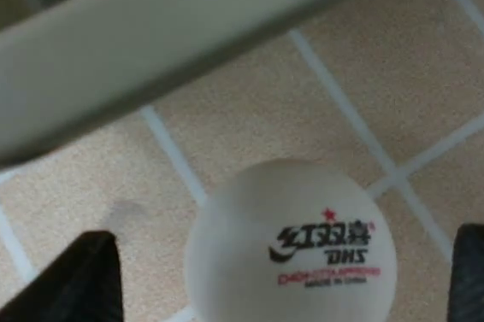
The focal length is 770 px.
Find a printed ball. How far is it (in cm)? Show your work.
Position in the image: (289, 251)
Edge pixels: (185, 268), (396, 268)
Apparent size = 396 - 185 = 211 px
Physical size ≈ 3.9 cm
Distance from the camera = focal length · physical size / apparent size = 770 · 3.9 / 211 = 14.2 cm
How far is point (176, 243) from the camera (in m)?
0.170
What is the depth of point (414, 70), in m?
0.184
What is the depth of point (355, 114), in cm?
18.0
